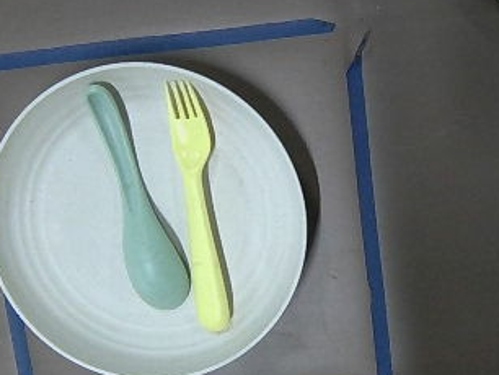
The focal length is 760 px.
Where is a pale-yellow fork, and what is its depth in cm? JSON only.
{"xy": [201, 222], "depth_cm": 47.4}
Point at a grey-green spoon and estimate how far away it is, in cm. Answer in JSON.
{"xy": [137, 212], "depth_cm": 47.8}
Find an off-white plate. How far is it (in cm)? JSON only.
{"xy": [59, 235], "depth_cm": 48.7}
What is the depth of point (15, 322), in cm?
50.1
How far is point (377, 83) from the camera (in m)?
0.472
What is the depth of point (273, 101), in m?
0.475
